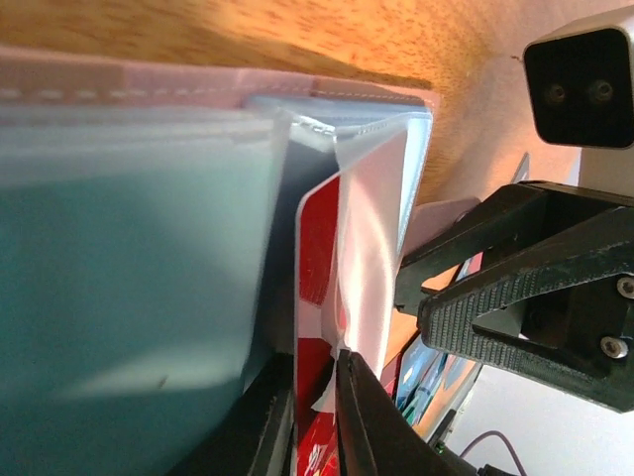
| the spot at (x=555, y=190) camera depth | 15 cm |
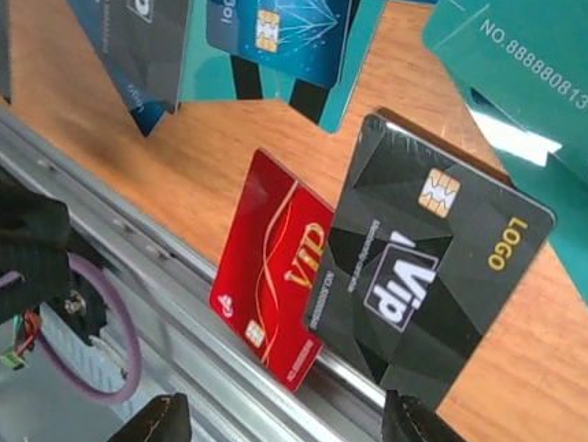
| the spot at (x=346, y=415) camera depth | 21 cm |
